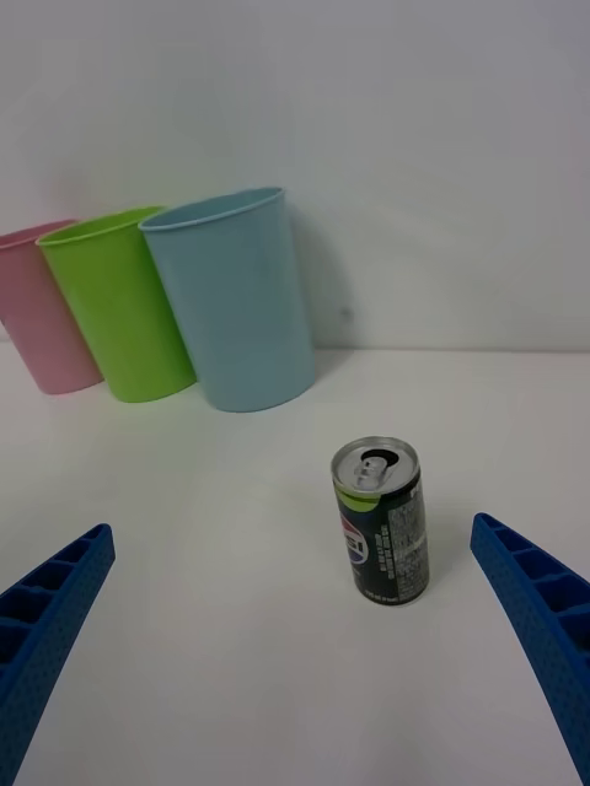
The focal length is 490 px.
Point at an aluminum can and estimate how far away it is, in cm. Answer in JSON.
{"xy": [381, 522], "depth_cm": 27.5}
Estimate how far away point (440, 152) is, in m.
0.49
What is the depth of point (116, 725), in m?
0.28
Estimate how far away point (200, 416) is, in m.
0.58
